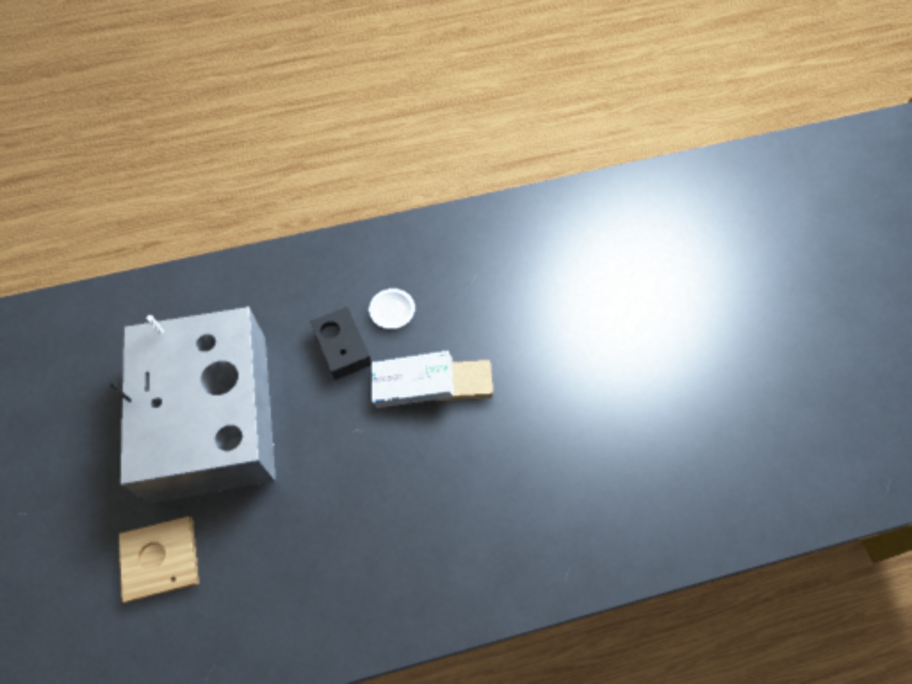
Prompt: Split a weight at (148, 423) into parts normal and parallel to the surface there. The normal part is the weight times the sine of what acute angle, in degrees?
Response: 90

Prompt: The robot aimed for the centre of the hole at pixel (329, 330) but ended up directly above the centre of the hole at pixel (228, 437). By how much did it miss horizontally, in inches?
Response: 6.9

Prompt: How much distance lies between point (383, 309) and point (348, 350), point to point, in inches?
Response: 3.2

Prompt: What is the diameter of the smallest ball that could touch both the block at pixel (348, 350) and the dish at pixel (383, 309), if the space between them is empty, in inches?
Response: 0.9

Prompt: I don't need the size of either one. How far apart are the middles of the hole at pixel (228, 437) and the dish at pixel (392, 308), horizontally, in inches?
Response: 9.8

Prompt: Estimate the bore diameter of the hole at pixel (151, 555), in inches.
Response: 1.1

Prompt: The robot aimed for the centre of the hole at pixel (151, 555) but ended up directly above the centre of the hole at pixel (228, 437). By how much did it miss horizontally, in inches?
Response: 5.4

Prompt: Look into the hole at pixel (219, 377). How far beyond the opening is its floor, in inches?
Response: 2.7

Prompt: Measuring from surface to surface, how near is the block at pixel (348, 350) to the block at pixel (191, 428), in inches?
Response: 2.4

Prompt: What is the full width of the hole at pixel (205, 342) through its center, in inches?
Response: 0.9

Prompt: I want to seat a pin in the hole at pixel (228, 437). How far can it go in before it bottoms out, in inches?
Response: 1.5

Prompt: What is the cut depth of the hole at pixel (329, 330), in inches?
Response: 0.4

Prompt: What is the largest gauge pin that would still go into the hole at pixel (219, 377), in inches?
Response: 1.6

